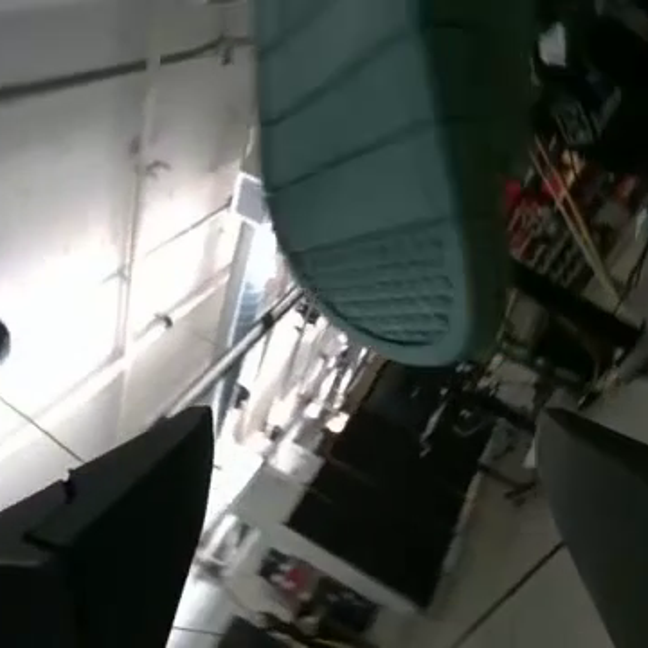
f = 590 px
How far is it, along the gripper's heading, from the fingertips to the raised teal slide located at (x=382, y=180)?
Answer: about 7.8 centimeters
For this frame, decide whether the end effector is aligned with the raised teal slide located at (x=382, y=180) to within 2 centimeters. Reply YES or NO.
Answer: NO
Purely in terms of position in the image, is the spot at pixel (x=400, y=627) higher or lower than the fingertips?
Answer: lower
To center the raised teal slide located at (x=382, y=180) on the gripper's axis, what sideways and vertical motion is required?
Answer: right 0.7 centimeters, up 3.8 centimeters
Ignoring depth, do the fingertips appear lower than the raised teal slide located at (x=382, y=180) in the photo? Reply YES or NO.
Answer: YES
